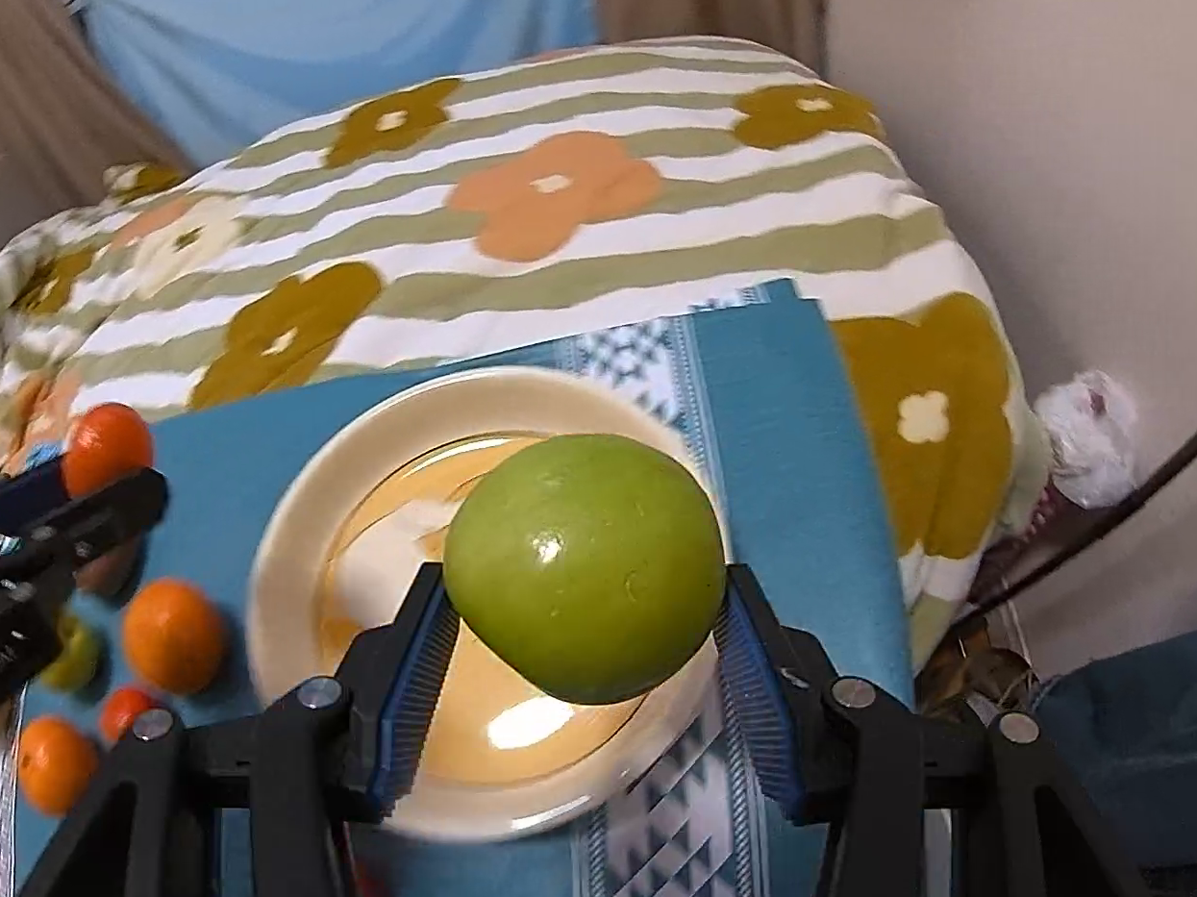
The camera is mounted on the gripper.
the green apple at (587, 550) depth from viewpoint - 0.09 metres
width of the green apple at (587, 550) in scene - 0.05 metres
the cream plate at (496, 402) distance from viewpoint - 0.27 metres
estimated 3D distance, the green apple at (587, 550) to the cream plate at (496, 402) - 0.19 metres
